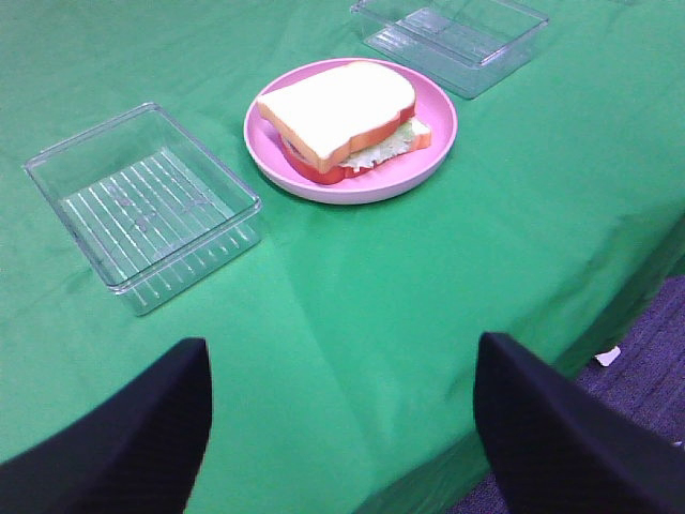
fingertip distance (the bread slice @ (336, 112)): 39.9 cm
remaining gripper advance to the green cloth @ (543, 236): 32.4 cm
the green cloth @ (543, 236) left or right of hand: Right
